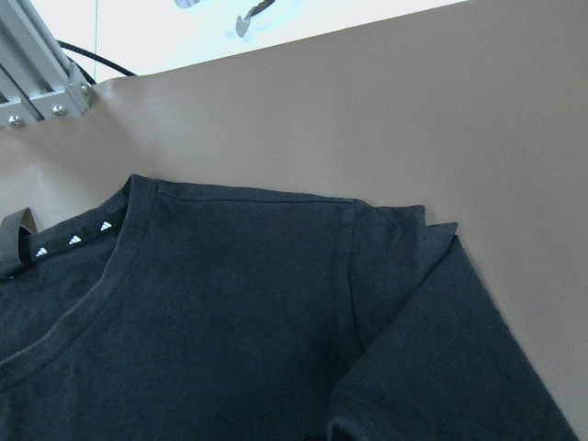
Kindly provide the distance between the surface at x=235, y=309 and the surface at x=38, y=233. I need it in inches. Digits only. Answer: 5.5
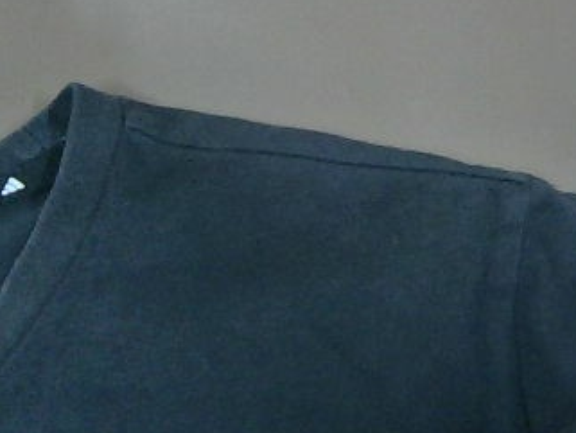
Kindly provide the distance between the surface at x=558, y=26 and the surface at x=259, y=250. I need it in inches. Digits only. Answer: 5.5
